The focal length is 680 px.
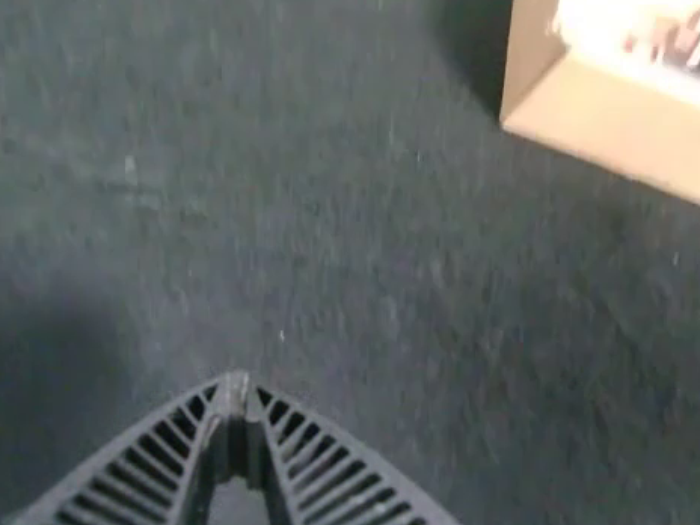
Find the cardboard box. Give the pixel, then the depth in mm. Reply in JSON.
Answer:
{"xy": [635, 113], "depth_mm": 204}

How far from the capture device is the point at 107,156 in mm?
171

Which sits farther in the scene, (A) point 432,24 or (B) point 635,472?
(A) point 432,24

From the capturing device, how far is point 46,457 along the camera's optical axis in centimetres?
13.9

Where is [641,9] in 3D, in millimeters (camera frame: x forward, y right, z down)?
(261, 106, -92)

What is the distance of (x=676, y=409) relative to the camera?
197mm

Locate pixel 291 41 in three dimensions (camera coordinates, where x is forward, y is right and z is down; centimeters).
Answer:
(20.7, -1.7, -6.6)

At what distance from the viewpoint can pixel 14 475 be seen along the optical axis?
5.34 inches

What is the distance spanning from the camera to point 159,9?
0.195 metres

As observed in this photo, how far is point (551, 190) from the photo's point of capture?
0.708ft

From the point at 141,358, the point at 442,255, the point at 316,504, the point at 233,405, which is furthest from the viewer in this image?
the point at 442,255

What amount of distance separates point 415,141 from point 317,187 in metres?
0.037

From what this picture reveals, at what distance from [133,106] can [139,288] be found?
2.04 inches

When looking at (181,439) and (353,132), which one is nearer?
(181,439)

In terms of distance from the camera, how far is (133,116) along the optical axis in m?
0.178

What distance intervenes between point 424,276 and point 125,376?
3.26 inches

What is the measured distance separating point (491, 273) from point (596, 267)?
36 mm

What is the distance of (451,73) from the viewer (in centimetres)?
22.3
